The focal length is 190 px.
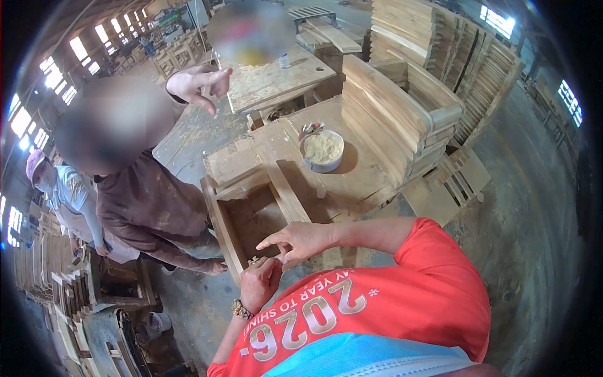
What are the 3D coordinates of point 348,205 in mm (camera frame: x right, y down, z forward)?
(207, 59, 732)

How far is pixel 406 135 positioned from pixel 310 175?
0.419m

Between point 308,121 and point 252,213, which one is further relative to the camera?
point 308,121

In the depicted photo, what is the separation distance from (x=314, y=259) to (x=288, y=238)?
3.558ft

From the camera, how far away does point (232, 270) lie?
55.1 centimetres

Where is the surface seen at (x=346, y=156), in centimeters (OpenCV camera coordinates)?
(22.2, -14.9, 81.4)

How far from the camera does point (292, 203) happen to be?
0.620 meters

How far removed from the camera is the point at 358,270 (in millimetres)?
292

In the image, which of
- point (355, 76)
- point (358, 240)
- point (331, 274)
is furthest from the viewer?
point (355, 76)

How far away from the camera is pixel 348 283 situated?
27.1 centimetres

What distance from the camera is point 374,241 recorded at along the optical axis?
1.135 feet

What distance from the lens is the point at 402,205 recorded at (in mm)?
1449

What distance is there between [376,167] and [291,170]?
14.84 inches

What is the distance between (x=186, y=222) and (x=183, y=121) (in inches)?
82.27

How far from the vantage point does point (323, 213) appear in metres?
0.734

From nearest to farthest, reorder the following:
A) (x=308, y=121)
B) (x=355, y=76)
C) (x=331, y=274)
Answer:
(x=331, y=274) < (x=355, y=76) < (x=308, y=121)

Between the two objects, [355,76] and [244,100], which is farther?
[244,100]

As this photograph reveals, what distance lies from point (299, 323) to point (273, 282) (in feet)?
0.443

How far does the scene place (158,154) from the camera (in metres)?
1.951

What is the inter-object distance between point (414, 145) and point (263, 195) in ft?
1.976

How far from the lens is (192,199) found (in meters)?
0.710

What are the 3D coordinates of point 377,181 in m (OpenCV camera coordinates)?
(0.343, -0.039, 0.763)
